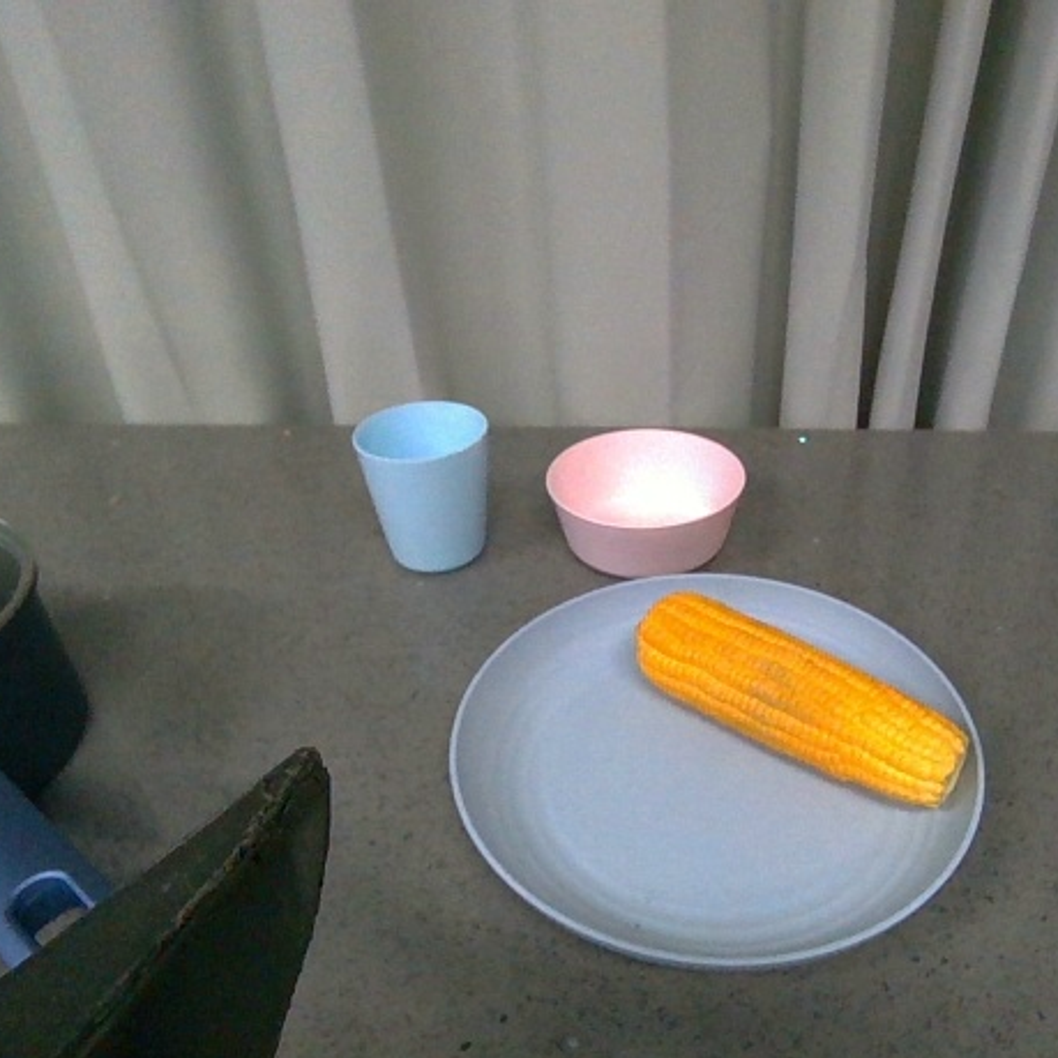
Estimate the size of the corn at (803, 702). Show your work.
Actual size ≈ 15.4 cm
Opposite edges: (641, 621), (955, 778)
Size in the image = √((955 − 641)² + (778 − 621)²) = 351 px
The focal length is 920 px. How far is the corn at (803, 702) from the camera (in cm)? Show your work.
Distance = focal length × actual size ÷ size in the image = 920 × 15.4 ÷ 351 = 40.4 cm
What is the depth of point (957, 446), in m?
0.705
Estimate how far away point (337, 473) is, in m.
0.673
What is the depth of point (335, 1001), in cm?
32.5
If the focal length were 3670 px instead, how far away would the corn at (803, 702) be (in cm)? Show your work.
Distance = focal length × actual size ÷ size in the image = 3670 × 15.4 ÷ 351 = 161.0 cm
